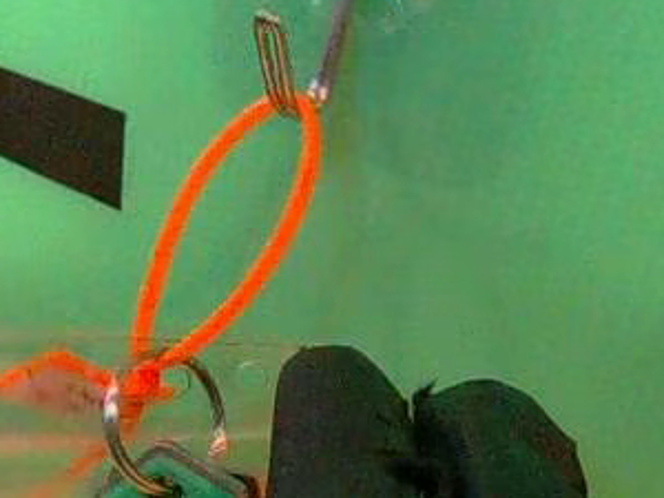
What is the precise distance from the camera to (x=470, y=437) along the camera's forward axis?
0.08 meters

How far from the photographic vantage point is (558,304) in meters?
0.11

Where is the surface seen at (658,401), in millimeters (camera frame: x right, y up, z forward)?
(39, -18, 104)

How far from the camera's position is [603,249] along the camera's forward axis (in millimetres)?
106

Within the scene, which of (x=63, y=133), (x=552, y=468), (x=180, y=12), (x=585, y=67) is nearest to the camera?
(x=552, y=468)

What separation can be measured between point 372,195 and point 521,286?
0.082 feet

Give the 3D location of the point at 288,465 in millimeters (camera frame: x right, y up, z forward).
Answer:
(-3, -18, 71)

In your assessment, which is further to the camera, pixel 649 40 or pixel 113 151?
pixel 113 151

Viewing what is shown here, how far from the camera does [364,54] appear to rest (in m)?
0.12

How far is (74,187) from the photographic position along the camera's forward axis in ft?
0.55

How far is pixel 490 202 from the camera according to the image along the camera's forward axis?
11.5cm

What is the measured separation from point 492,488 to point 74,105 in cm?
12.1

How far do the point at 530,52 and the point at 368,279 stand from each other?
3.8 cm

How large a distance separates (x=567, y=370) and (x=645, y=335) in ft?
0.04

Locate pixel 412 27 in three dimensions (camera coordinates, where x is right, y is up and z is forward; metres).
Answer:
(0.010, 0.028, 0.119)

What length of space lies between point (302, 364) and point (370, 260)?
0.04 meters

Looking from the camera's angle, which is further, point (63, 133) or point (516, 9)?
point (63, 133)

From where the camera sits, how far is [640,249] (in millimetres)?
104

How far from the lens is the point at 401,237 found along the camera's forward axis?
12.4 centimetres

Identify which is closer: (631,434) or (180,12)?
(631,434)

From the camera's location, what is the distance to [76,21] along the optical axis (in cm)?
16.3

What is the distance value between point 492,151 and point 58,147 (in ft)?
0.30

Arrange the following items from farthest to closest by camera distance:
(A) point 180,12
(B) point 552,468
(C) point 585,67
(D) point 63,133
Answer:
(D) point 63,133, (A) point 180,12, (C) point 585,67, (B) point 552,468
